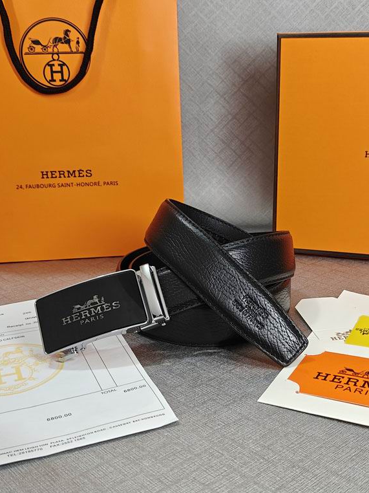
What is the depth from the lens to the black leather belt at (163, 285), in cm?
45.7
